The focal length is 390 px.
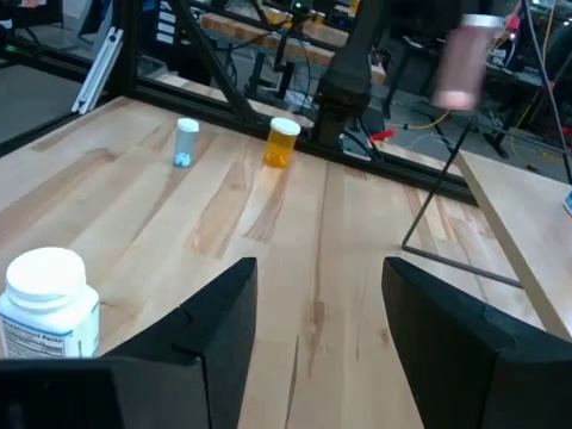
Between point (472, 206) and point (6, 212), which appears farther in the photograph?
point (472, 206)

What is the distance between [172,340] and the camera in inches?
2.47

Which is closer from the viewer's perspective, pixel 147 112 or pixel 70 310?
pixel 70 310

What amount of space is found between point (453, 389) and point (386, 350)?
30.4 centimetres

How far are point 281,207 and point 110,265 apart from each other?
0.750 feet

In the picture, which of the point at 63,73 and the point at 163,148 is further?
the point at 63,73

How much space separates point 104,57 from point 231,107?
214 millimetres

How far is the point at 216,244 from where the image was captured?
0.418m

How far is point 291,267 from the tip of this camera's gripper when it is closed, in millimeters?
311

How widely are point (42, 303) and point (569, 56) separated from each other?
4.616 meters

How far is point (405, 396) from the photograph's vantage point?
12.59 inches

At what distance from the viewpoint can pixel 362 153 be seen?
70.0 cm

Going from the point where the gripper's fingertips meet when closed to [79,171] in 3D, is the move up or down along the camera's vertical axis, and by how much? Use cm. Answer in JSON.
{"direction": "up", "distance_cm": 7.0}

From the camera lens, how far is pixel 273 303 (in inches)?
14.55

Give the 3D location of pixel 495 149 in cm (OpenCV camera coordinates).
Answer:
(191.5, -59.5, 351.9)

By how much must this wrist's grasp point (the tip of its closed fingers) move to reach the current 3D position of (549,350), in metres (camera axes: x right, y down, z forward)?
(0.029, 0.003, -0.049)

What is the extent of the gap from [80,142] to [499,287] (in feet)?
1.894

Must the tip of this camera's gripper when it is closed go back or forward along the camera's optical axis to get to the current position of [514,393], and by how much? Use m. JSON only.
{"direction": "back", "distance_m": 0.053}

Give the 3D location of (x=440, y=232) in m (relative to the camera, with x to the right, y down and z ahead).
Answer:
(0.228, 0.027, 0.573)

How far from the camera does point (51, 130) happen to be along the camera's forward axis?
521 mm

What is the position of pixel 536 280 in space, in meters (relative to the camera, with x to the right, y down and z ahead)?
(0.157, 0.041, 0.240)

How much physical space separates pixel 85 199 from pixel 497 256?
54.6 centimetres

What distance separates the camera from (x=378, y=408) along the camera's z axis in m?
0.304

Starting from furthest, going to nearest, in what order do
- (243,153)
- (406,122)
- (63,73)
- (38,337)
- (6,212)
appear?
(406,122)
(63,73)
(243,153)
(6,212)
(38,337)

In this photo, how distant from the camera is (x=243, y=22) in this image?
1.763 m

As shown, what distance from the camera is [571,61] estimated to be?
11.758 ft

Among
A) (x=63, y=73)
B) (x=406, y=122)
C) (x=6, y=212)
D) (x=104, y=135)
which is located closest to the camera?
(x=6, y=212)
